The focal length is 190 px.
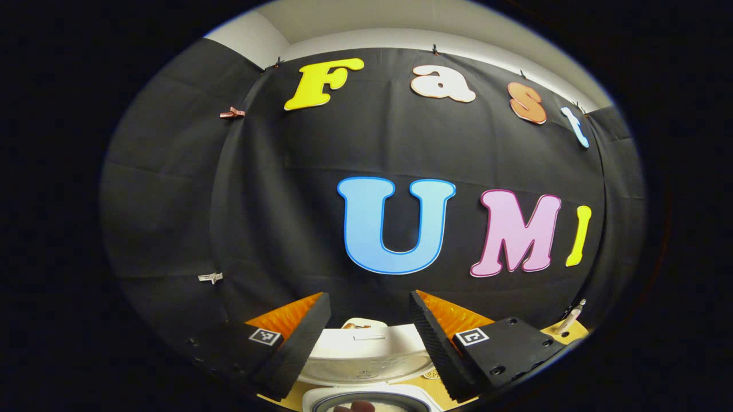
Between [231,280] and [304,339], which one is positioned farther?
[231,280]

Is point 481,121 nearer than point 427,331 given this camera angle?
No

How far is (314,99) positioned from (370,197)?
0.451 m

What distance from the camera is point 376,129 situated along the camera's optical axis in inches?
19.50

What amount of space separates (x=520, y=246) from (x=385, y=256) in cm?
43.6

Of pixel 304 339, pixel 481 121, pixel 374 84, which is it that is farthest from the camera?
pixel 374 84

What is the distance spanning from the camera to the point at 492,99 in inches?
16.53

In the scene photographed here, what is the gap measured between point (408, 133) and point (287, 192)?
1.373ft

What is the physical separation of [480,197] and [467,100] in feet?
1.242

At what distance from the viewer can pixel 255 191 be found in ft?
1.768

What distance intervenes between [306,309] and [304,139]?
55.9 centimetres

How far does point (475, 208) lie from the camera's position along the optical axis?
17.70 inches

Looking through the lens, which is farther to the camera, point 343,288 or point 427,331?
point 343,288

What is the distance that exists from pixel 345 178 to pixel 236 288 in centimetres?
63.4

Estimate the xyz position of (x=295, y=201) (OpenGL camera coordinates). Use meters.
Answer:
(-0.221, 0.028, -0.532)

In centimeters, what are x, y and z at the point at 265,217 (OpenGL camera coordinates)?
(-33.3, -2.8, -53.5)

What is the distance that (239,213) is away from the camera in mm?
542

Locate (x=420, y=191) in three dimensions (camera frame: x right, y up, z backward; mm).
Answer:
(142, 54, -475)

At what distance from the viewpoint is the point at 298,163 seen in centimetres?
52.7

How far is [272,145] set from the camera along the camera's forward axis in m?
0.541

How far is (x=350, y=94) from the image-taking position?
19.97 inches

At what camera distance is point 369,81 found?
19.61 inches

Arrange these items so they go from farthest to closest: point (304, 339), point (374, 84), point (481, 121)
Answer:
1. point (374, 84)
2. point (481, 121)
3. point (304, 339)
